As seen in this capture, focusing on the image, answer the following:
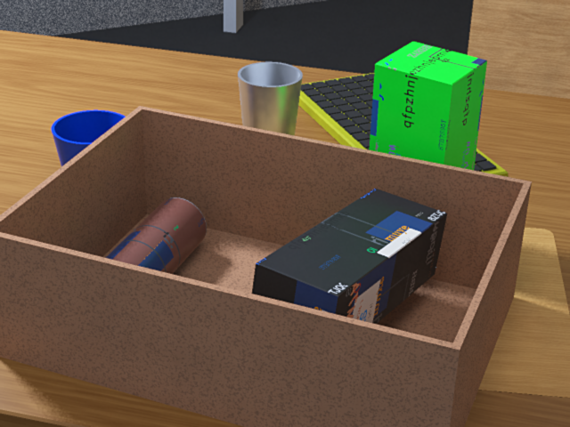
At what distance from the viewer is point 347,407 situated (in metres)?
0.784

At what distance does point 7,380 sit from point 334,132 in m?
0.535

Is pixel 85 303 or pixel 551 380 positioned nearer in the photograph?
pixel 85 303

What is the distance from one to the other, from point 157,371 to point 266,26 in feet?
9.602

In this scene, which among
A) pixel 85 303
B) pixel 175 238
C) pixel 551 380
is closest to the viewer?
pixel 85 303

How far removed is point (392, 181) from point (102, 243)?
279mm

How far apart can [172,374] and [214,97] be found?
0.599m

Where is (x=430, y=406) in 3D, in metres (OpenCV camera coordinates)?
(0.101, 0.134, 0.755)

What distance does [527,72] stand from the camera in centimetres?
219.0

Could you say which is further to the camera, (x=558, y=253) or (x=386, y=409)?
(x=558, y=253)

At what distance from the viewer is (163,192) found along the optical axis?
1083 mm

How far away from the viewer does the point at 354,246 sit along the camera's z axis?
0.859 metres

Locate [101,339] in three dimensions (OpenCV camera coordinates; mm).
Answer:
(-142, 98, 846)

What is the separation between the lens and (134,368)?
2.779 feet

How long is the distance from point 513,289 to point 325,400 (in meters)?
0.266

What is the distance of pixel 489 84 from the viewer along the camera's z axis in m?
2.223

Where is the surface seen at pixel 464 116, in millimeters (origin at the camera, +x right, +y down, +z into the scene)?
(162, -88, 983)

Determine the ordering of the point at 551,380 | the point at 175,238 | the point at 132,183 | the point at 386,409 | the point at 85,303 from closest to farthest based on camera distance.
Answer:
the point at 386,409, the point at 85,303, the point at 551,380, the point at 175,238, the point at 132,183

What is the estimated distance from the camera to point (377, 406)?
773mm

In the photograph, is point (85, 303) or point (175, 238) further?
point (175, 238)

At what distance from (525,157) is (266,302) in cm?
56.9

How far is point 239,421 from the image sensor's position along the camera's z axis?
2.726 feet

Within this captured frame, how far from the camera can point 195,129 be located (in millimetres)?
1033
